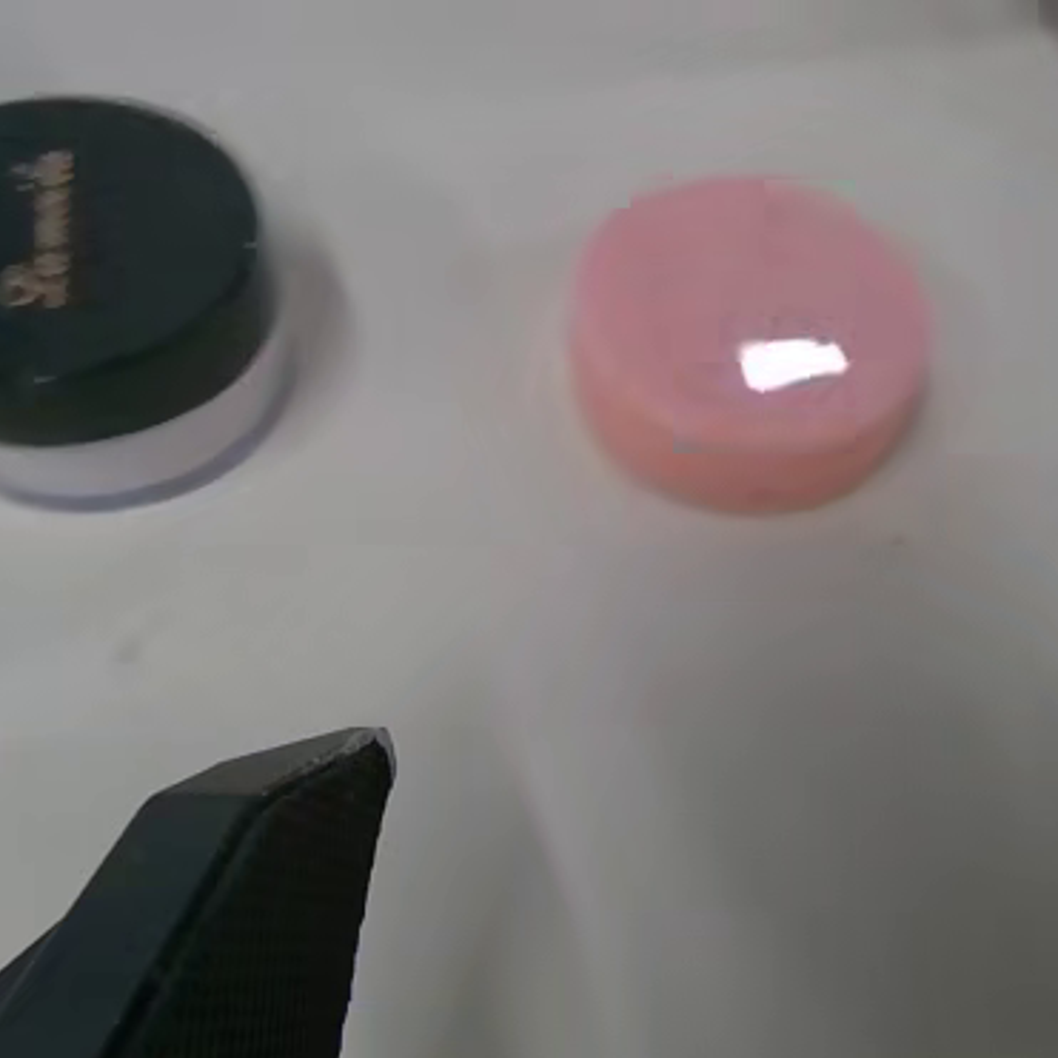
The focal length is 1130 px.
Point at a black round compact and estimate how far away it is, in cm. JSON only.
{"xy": [49, 266], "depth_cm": 14.4}
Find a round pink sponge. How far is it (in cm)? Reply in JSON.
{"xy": [745, 317], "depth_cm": 17.7}
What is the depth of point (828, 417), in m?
0.17
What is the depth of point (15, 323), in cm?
14.0
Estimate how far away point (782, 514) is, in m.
0.19
